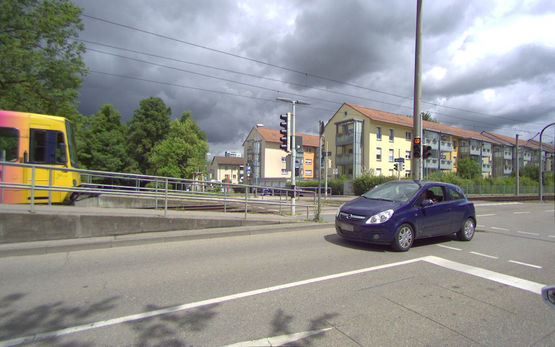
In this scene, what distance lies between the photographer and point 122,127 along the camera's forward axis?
204ft

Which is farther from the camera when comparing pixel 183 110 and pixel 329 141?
pixel 183 110

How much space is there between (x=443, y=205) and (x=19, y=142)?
42.9 feet

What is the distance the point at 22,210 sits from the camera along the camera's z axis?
5.72 m

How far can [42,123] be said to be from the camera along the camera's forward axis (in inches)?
392

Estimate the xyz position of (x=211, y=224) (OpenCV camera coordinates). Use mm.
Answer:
(-1748, 1199, 7284)

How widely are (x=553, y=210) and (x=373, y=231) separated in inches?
547

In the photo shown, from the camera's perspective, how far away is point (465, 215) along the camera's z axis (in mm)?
7118

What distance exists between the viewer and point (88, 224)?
5.98 meters

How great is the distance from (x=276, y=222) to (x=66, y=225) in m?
4.90

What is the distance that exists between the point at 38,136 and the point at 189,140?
4286 centimetres

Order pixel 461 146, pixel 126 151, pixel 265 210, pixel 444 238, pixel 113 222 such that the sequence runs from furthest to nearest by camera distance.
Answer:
1. pixel 126 151
2. pixel 461 146
3. pixel 265 210
4. pixel 444 238
5. pixel 113 222

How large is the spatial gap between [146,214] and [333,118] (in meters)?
37.9

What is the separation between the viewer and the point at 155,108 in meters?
56.6

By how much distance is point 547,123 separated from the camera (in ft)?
71.0

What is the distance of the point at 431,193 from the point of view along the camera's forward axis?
661cm

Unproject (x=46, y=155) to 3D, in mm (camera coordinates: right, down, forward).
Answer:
(-8187, -667, 9998)

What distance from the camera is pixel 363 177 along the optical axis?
2895 cm

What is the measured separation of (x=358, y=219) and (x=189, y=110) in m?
55.4

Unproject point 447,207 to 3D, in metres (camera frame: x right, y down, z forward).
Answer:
(4.07, 0.73, 6.88)

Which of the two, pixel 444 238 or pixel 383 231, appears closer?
pixel 383 231

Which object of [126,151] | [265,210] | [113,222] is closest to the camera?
[113,222]
